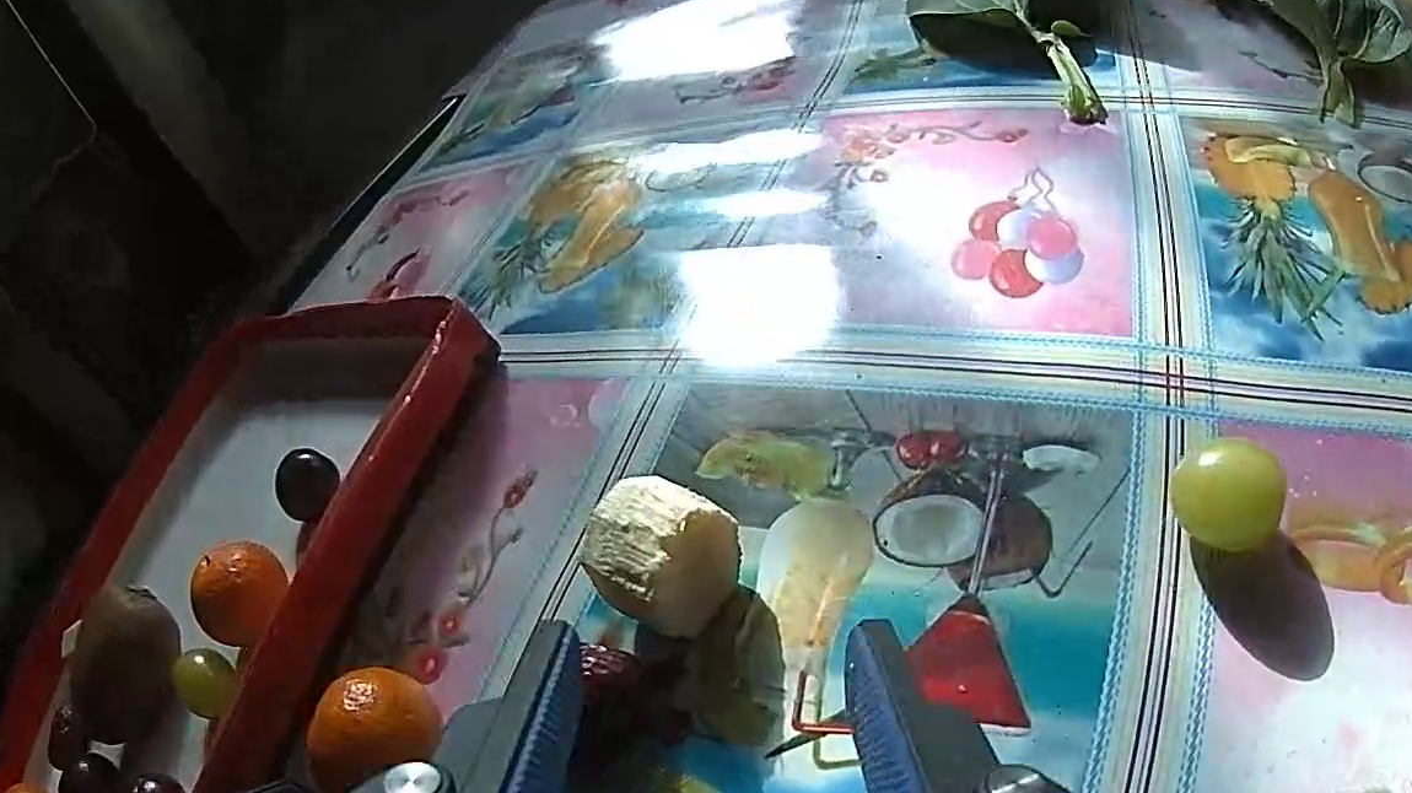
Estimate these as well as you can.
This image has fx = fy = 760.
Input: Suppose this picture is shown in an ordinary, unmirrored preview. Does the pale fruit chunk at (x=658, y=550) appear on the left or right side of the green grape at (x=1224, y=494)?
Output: Left.
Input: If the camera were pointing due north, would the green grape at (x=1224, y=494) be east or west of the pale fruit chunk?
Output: East.
